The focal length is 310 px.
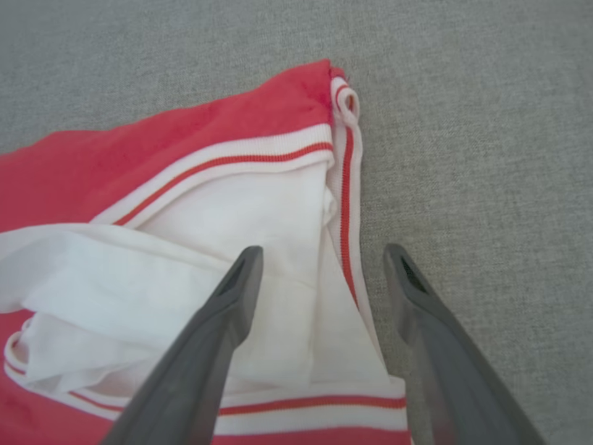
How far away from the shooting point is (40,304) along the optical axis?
126 millimetres

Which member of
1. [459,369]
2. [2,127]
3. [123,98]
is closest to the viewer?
[459,369]

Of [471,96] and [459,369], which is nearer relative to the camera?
[459,369]

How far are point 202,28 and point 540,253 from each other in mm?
200

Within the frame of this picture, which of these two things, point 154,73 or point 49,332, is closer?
point 49,332

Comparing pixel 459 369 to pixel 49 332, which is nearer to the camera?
pixel 459 369

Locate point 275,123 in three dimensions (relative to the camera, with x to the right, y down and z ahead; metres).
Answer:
(-0.009, -0.041, 0.132)

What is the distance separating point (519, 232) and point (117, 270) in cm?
15.6

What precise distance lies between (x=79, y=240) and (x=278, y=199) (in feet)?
0.264

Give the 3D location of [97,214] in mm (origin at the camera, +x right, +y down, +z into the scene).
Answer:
(-87, -3, 144)

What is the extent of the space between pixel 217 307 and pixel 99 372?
0.241ft

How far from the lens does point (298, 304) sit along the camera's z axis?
11.3cm

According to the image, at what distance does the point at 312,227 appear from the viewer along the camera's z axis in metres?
0.119

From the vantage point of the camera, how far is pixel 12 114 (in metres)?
0.199

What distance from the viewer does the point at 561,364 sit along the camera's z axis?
93 mm

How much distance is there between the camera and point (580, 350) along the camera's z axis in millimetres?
92

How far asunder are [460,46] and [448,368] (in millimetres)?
142

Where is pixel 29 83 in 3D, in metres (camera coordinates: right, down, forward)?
(-0.164, -0.086, 0.205)

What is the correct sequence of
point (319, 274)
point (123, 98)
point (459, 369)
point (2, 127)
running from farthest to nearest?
point (2, 127) > point (123, 98) > point (319, 274) > point (459, 369)

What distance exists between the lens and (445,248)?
0.113 m

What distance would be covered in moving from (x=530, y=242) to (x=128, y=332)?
6.12 inches

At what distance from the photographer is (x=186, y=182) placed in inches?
5.33

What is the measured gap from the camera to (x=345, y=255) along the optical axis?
119 mm
